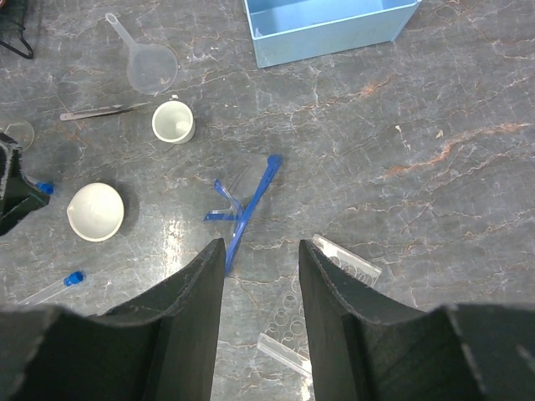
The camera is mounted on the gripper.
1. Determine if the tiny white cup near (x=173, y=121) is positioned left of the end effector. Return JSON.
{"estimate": true}
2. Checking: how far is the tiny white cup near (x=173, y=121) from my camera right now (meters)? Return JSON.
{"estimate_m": 0.370}
